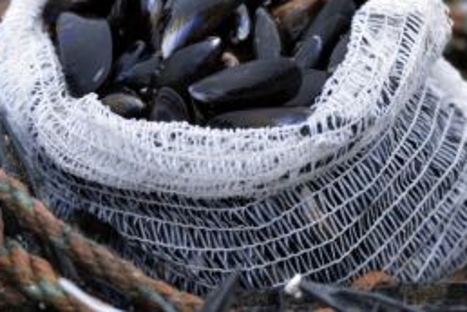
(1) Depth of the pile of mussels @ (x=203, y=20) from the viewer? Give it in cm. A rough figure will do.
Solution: Roughly 88 centimeters.
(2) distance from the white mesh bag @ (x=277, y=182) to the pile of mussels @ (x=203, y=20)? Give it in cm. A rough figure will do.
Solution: Roughly 10 centimeters.
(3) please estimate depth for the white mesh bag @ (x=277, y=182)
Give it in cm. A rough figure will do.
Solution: Roughly 84 centimeters.
